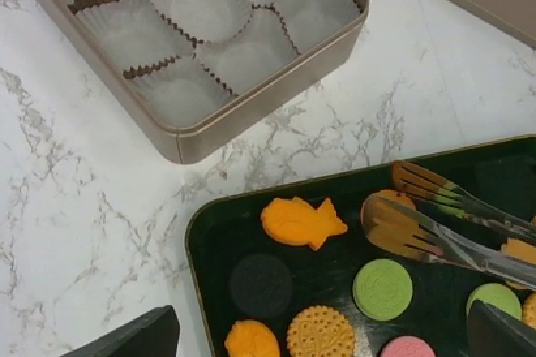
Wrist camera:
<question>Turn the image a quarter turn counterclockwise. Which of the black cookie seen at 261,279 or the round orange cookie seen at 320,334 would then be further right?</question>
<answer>the round orange cookie</answer>
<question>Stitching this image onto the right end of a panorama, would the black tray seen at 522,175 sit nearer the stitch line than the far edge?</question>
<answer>no</answer>
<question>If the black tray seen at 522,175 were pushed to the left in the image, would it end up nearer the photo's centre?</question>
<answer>yes</answer>
